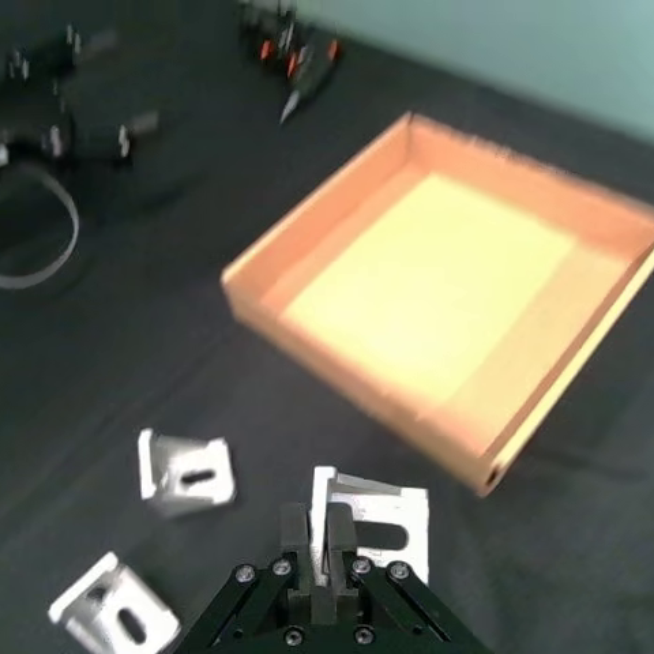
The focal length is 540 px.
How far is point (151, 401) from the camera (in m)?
0.346
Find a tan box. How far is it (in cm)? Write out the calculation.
Pixel: (450, 278)
Opposite edges: (332, 177), (585, 360)
Size in pixels = sqrt((585 - 332)^2 + (360 - 177)^2) = 312 px
Real size: about 20.2 cm
Depth = focal length * real size / size in pixels = 540 * 20.2 / 312 = 35.0 cm
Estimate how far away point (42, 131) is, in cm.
34.2
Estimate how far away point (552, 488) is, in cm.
28.3
